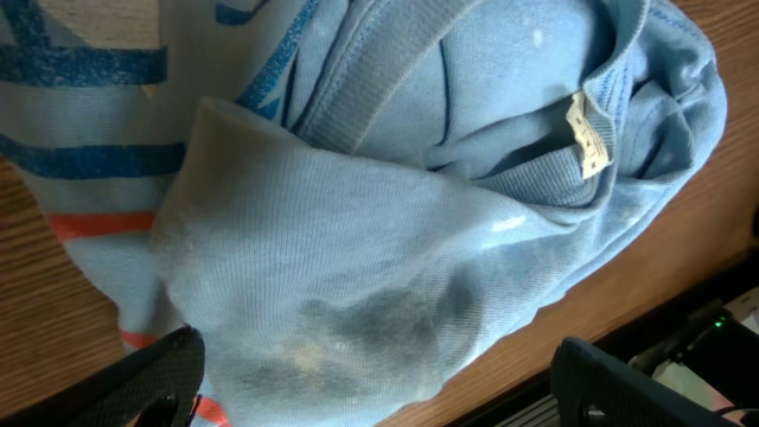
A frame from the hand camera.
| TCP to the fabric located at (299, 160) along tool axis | 0.5 in |
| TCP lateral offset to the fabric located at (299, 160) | left: 0.7 in |
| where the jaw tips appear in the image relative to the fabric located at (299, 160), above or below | below |
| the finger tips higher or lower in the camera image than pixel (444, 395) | higher |
